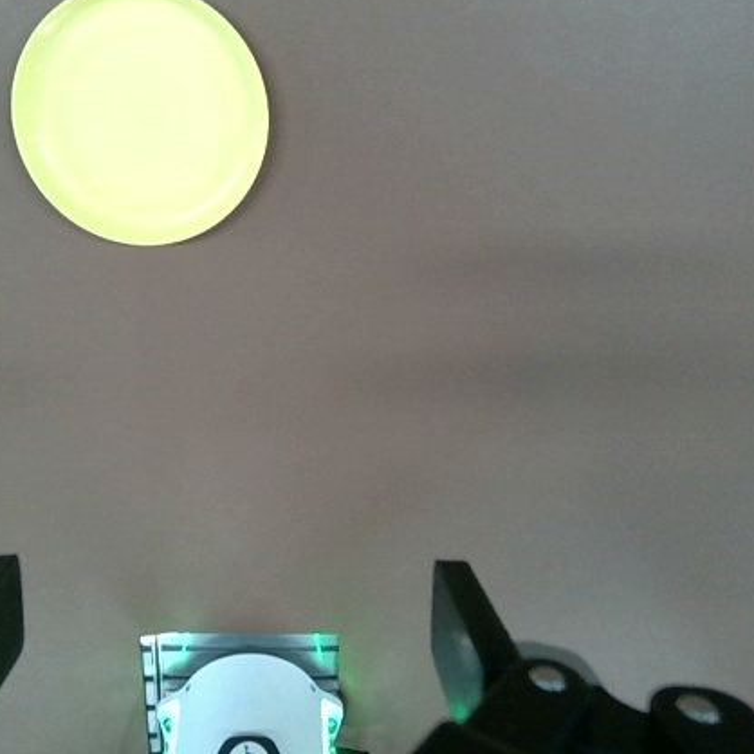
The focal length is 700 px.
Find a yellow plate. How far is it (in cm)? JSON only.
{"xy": [137, 87], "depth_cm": 50.6}
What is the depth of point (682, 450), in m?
0.609
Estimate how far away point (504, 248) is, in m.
0.551
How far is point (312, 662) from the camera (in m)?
0.691
